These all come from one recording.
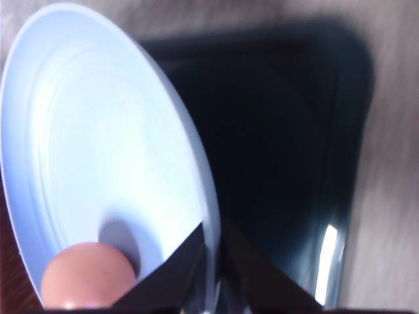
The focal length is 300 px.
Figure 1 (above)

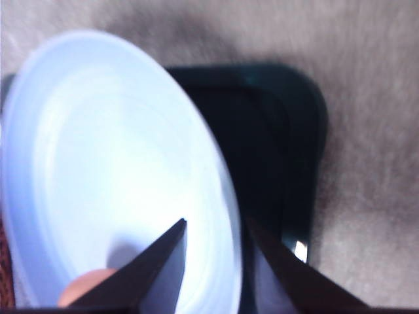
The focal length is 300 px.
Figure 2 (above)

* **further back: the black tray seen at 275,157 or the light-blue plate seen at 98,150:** the light-blue plate
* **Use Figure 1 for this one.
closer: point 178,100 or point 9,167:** point 178,100
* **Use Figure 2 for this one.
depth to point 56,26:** 20 centimeters
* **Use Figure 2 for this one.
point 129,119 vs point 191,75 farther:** point 129,119
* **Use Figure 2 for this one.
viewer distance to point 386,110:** 11 centimeters
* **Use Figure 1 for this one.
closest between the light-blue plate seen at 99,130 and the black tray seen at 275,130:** the black tray
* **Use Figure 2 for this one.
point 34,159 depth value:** 21 centimeters
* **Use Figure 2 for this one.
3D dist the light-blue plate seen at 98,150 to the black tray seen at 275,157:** 12 centimeters
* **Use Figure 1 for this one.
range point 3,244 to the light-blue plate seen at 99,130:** 19 centimeters
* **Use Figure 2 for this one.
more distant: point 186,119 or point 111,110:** point 111,110
